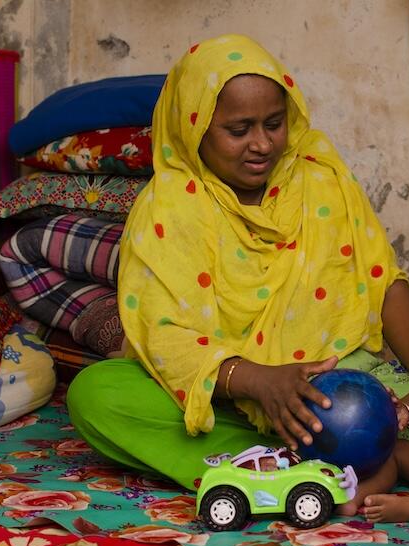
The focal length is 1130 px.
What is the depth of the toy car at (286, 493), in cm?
270.3
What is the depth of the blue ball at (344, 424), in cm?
271.5
